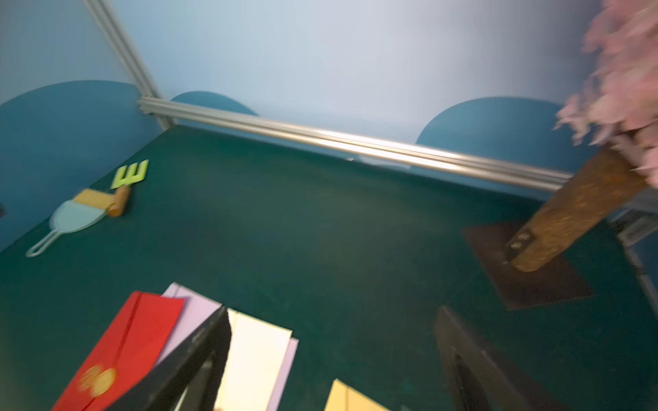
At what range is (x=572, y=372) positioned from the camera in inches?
12.10

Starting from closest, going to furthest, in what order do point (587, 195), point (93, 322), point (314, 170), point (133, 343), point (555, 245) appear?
point (587, 195) → point (555, 245) → point (133, 343) → point (93, 322) → point (314, 170)

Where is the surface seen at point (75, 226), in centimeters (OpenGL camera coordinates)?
(-56.3, -7.2, -51.1)

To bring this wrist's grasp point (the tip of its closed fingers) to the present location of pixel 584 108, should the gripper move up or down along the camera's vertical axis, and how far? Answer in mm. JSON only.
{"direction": "up", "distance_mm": 129}

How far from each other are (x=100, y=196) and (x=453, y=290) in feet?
2.631

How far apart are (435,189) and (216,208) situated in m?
0.504

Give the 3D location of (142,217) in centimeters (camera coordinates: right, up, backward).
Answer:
(-42.3, -5.4, -52.2)

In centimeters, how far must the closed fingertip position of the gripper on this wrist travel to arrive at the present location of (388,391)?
29.5

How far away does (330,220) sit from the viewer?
19.30 inches

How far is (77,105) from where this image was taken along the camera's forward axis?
55.4 cm

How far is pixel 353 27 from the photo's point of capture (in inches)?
16.23

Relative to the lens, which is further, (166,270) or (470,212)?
(470,212)

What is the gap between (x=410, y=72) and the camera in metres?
0.420

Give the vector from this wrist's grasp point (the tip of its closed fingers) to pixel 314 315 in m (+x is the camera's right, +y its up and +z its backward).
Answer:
(-0.025, -0.134, -0.274)

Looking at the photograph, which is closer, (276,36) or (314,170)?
(276,36)

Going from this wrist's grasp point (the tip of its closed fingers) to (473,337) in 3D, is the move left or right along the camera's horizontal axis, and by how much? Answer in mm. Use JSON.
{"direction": "right", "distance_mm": 48}

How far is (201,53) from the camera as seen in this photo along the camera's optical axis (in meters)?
0.569

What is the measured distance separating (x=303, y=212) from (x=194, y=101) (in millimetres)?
488

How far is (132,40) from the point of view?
618 mm

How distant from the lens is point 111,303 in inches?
15.70

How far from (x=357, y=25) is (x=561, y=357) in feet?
1.849

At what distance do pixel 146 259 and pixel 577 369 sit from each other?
27.92 inches

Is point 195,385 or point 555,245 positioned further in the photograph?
point 555,245

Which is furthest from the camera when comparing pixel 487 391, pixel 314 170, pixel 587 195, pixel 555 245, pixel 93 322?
pixel 314 170

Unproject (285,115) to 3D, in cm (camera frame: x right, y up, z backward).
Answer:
(-11.4, 18.5, -59.7)

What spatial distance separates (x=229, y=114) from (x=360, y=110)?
14.82 inches

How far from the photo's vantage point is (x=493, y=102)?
1.317ft
